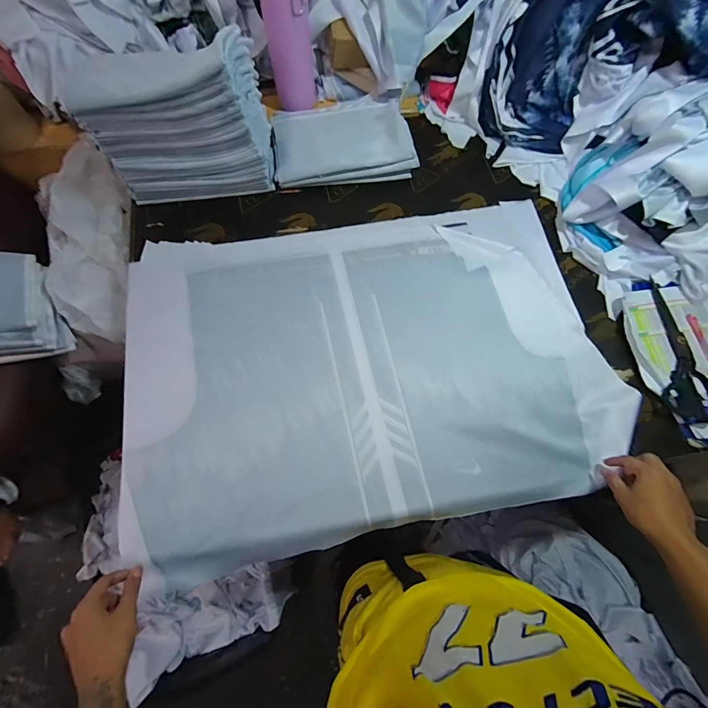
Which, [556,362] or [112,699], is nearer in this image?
[112,699]

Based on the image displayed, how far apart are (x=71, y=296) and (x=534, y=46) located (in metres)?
1.114

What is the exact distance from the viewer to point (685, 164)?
0.597 m

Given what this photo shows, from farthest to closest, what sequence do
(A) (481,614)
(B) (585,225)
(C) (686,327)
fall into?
(B) (585,225) → (C) (686,327) → (A) (481,614)

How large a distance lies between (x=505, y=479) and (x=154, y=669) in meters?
0.934

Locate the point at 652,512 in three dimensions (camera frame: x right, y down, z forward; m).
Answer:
(0.421, 0.224, 0.472)

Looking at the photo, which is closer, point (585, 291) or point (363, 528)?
point (363, 528)

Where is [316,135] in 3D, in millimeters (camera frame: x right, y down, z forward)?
(-83, -481, 739)

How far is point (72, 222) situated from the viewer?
72.8 cm

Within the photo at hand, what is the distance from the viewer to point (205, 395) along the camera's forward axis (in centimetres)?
60.9

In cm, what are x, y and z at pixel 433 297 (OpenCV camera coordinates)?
(16.5, -11.7, 69.3)

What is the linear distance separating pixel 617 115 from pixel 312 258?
0.733 metres

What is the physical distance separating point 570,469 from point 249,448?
56.7 cm

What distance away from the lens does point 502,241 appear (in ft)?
2.418

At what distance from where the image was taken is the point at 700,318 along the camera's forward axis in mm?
665

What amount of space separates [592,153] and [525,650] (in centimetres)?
91.3

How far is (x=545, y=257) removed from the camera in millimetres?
716

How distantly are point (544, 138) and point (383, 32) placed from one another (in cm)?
42.7

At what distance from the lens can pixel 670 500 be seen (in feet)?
1.539

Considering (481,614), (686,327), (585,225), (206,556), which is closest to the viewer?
(481,614)

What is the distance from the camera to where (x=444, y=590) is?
397 millimetres

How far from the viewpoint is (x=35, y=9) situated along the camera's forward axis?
25.26 inches
